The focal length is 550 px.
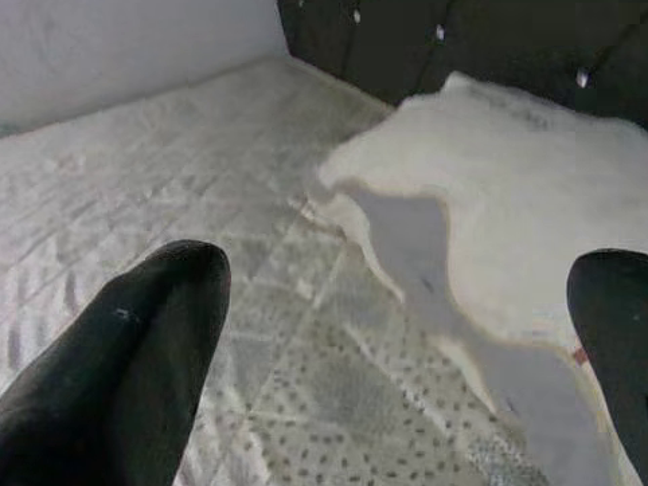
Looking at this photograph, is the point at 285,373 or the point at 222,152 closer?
the point at 285,373

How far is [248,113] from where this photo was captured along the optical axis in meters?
1.148

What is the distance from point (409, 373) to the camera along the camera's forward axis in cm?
54.7

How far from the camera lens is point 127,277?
83 millimetres

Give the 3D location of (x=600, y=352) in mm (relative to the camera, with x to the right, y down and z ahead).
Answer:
(47, 18, 89)

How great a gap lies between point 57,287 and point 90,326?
0.763 meters

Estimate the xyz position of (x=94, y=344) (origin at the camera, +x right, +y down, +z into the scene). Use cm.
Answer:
(-2.7, 1.2, 6.7)

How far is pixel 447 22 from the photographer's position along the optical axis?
0.814 meters

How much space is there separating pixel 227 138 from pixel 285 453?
2.326ft

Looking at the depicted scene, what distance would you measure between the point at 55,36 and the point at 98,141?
0.916ft

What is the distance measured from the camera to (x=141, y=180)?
98.0cm

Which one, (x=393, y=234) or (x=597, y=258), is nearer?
(x=597, y=258)

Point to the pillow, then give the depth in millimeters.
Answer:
(562,199), 464 millimeters

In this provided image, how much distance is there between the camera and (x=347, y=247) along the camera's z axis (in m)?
0.730

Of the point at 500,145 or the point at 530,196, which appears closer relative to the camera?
the point at 530,196

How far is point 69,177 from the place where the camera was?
103.7 cm

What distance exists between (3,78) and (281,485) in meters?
1.151

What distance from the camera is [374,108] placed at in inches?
42.04
